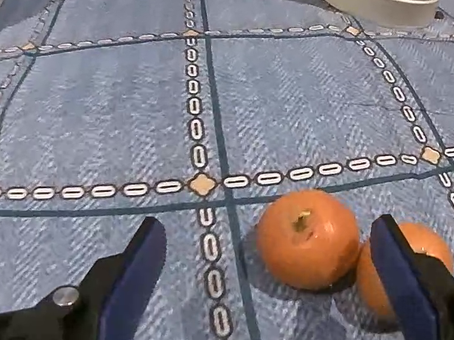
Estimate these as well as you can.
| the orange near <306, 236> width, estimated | 38 mm |
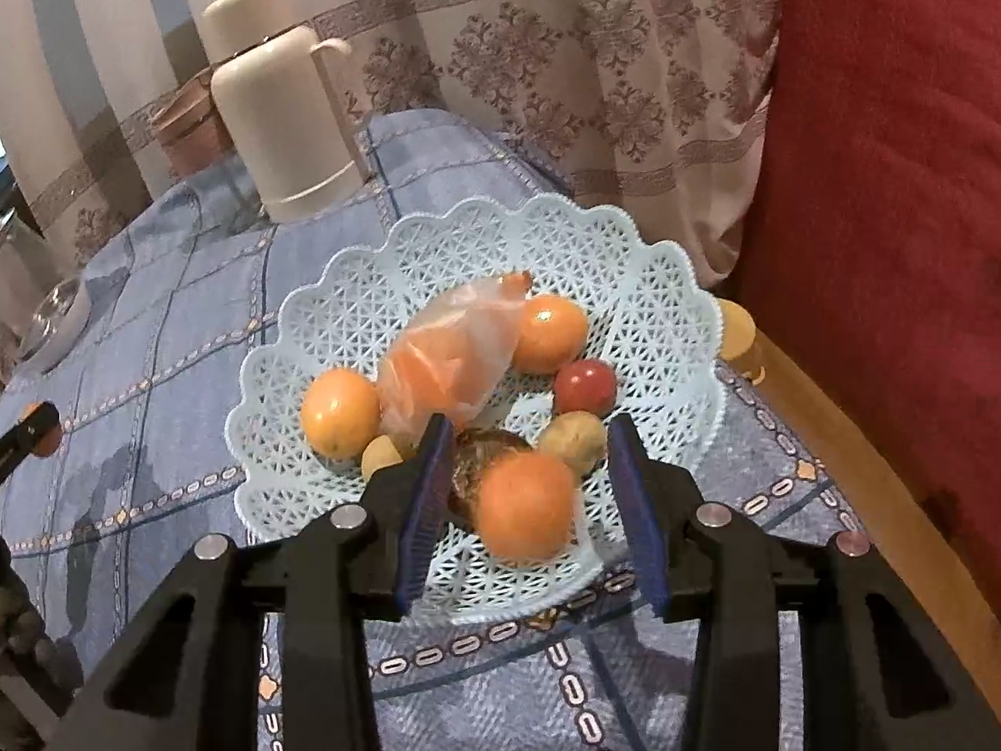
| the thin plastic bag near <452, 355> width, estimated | 45 mm |
